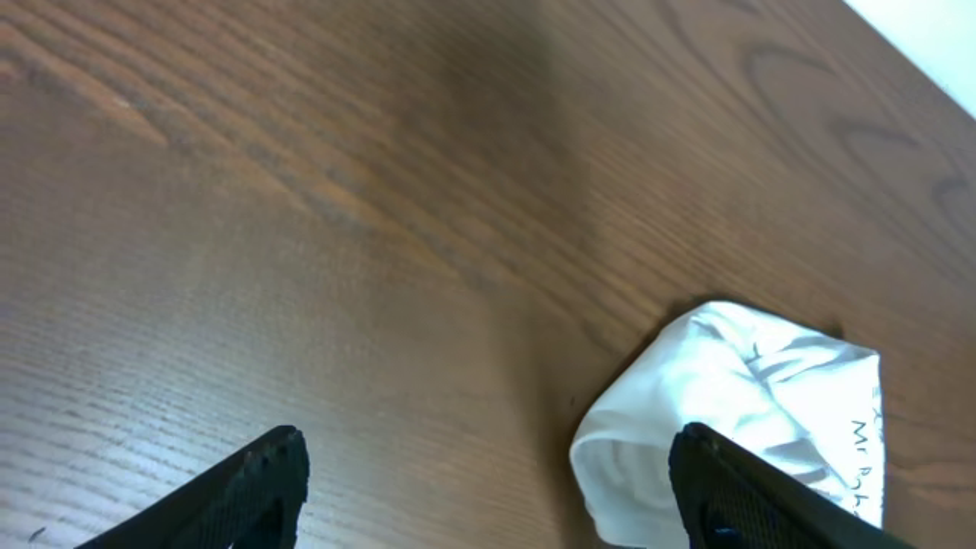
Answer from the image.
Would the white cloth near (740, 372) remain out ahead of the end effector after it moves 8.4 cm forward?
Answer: Yep.
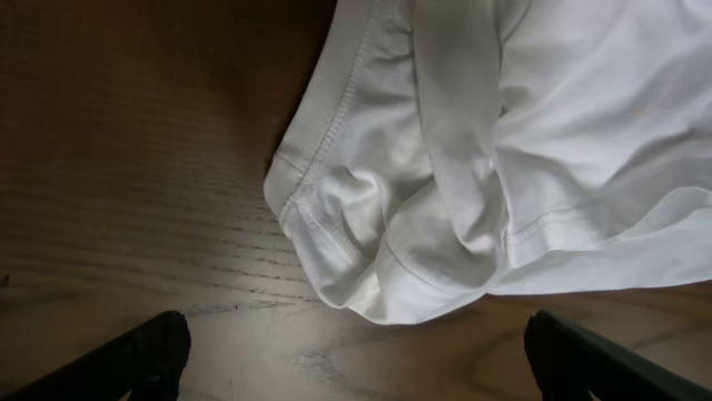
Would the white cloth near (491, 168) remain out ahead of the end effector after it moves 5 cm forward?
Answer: Yep.
